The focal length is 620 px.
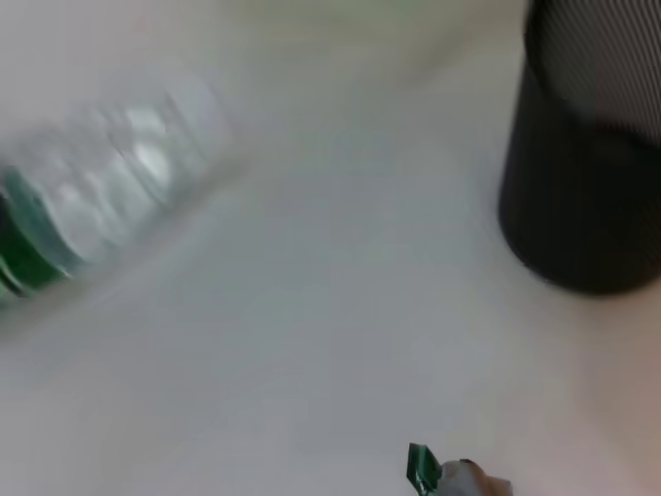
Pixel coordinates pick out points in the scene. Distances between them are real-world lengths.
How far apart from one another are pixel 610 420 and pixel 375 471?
0.09 meters

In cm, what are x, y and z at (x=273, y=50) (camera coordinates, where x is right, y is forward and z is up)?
(-3.3, 32.4, 10.3)

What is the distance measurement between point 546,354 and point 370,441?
0.08m

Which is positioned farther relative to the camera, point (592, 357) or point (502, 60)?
point (502, 60)

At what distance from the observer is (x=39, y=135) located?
324 millimetres

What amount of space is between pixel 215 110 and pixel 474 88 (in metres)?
0.13

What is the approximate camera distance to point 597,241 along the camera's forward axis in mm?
231

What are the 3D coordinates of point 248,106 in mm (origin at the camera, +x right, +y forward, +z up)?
(-45, 313, 71)

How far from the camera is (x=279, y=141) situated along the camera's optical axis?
11.98 inches

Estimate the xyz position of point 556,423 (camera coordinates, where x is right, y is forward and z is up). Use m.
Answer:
(0.084, 0.242, -0.067)

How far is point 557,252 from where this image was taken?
0.810ft

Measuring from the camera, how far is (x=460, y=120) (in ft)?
0.97

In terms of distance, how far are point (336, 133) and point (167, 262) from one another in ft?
0.33

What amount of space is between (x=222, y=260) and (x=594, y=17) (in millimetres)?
177

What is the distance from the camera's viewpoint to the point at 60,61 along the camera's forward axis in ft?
1.11

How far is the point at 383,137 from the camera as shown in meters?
0.30

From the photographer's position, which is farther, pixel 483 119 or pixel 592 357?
pixel 483 119

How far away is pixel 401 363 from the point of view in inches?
10.16

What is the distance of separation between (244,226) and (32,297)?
103 mm

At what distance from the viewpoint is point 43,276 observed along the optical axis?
28.5 cm

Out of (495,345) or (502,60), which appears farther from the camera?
(502,60)
